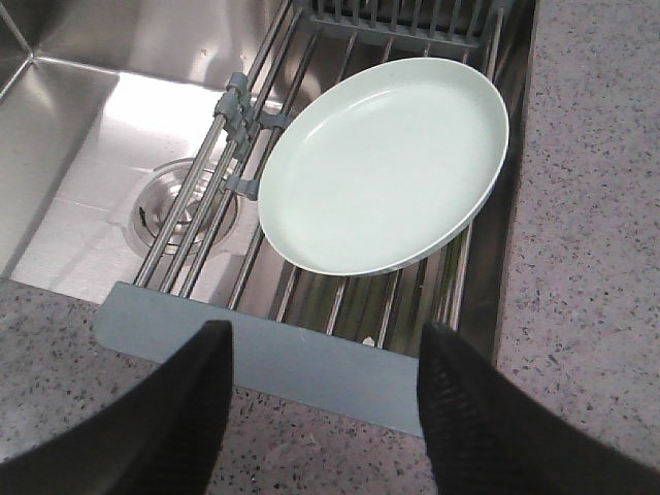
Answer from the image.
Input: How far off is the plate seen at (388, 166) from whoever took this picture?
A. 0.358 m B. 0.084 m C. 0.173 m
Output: A
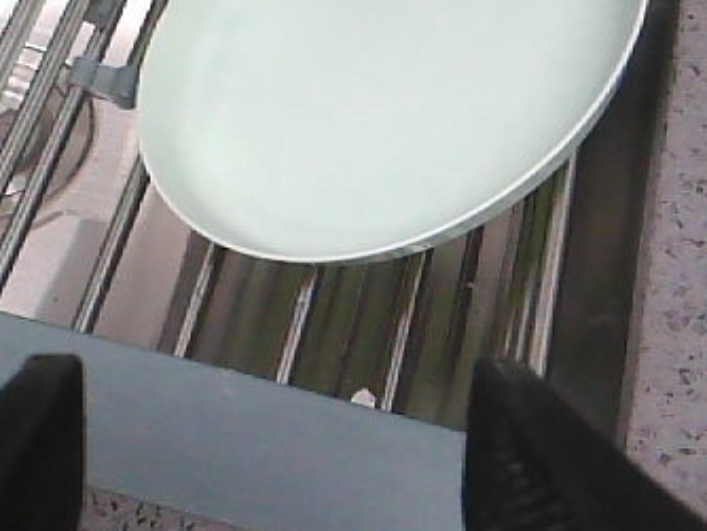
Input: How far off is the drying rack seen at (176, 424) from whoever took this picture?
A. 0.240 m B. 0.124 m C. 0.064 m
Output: A
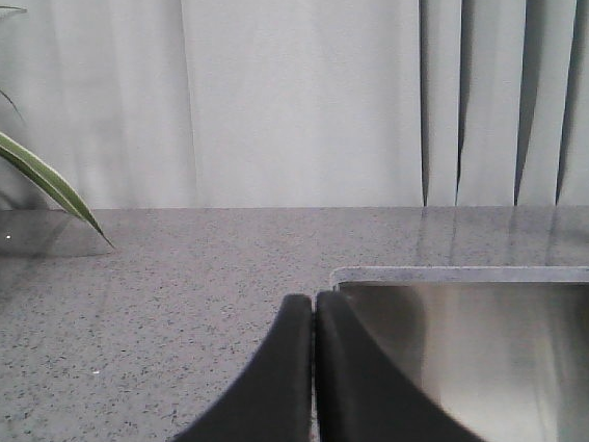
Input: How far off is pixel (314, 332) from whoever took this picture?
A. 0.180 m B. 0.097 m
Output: B
